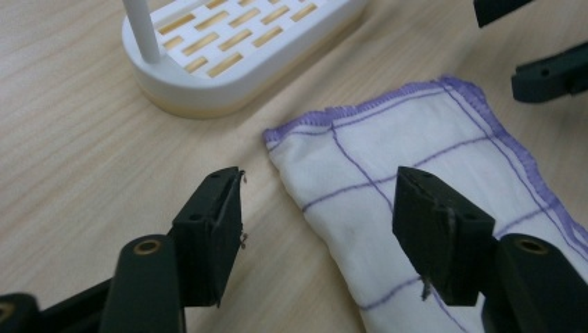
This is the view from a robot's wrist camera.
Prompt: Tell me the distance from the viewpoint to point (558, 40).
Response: approximately 235 mm

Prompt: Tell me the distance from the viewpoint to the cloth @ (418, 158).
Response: approximately 163 mm

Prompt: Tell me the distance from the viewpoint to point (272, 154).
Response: approximately 149 mm

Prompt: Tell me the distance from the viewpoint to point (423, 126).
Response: approximately 173 mm

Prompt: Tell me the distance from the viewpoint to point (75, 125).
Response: approximately 138 mm

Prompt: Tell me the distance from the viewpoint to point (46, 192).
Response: approximately 124 mm

